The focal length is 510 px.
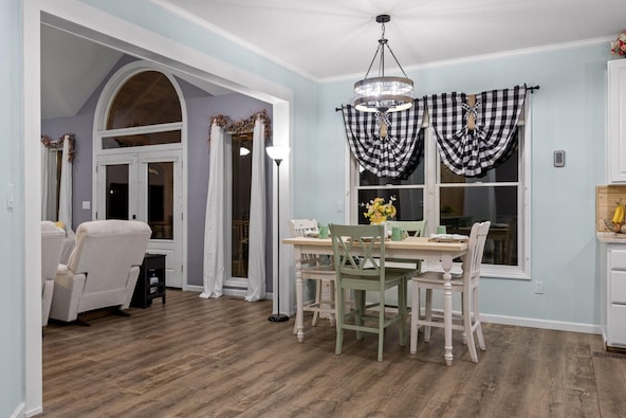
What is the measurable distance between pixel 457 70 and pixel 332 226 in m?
2.49

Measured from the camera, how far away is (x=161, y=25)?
3.80 meters

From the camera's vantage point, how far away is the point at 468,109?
5153mm

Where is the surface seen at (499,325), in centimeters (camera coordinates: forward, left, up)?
(496, -180, -112)

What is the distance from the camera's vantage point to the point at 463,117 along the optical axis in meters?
5.19

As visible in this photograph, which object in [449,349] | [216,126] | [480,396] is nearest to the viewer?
[480,396]

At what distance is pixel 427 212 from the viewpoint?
18.0 feet

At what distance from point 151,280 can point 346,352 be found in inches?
110

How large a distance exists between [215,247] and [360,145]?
2269 mm

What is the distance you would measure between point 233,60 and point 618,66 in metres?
3.25

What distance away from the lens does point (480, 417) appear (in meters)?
2.76

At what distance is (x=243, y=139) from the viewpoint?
6.65 m

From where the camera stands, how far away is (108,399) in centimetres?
301

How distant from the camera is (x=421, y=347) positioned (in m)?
4.15

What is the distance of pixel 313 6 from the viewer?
12.9 feet

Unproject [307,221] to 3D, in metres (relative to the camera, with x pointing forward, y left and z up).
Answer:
(5.11, 0.06, -0.13)

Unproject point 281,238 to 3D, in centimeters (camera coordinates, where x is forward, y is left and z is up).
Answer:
(554, 34, -32)

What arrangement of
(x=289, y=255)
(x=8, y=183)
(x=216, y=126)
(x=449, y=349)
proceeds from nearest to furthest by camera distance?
1. (x=8, y=183)
2. (x=449, y=349)
3. (x=289, y=255)
4. (x=216, y=126)

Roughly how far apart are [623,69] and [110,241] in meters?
4.77

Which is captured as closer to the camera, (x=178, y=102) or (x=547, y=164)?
(x=547, y=164)

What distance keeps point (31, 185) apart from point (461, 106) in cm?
397

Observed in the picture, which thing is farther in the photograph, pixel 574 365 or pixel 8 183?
pixel 574 365

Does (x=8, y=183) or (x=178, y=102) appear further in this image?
(x=178, y=102)
